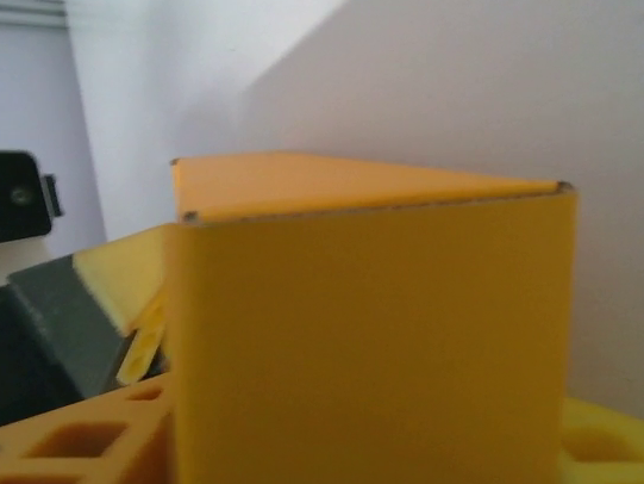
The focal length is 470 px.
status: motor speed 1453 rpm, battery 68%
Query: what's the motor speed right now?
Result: 1453 rpm
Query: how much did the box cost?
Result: i can't tell what it cost just from the photo.
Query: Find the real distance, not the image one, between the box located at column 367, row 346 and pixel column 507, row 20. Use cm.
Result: 7.9
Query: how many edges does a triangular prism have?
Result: nine edges
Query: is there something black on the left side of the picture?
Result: yes, there's a black object with rounded corners over there.
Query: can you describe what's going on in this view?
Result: a yellow-orange box takes up most of the view, with yellow and orange plastic-looking parts with holes around its lower sides. there's a pale wall behind it with a shadow across it. over on the left are some dark things, including a black one with rounded corners.
